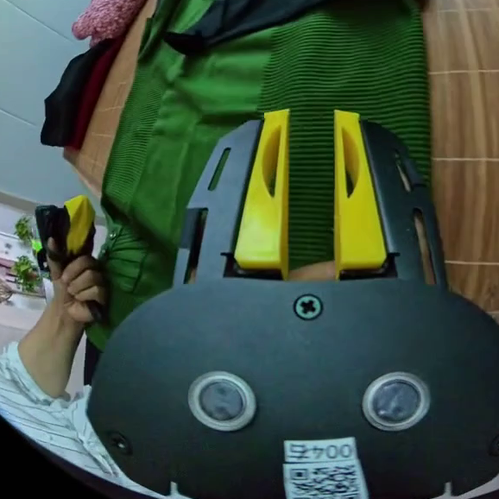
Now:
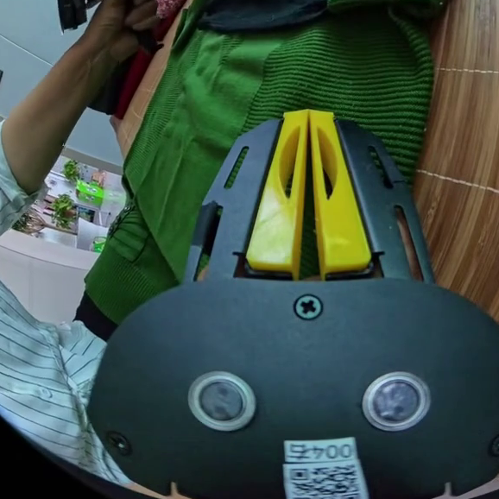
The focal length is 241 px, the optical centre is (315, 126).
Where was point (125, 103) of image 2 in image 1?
[82, 131]
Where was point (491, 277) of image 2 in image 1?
out of view
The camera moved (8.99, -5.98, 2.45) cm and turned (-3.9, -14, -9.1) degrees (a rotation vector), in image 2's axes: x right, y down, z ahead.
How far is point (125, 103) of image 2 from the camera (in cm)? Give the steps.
Same point in image 1: (82, 131)
Lens distortion: too large to triangulate
Estimated depth ≈ 72.0 cm
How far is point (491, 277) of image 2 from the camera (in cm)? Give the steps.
Same point in image 1: out of view, so can't triangulate
Estimated depth ≈ 9.0 cm
